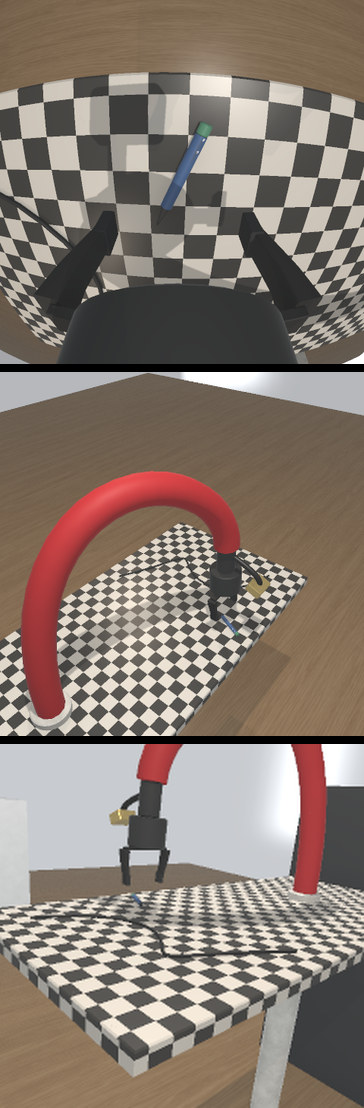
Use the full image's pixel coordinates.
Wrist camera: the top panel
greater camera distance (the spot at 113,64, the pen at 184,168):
The spot at 113,64.
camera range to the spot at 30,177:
0.182m.
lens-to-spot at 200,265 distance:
0.221m.
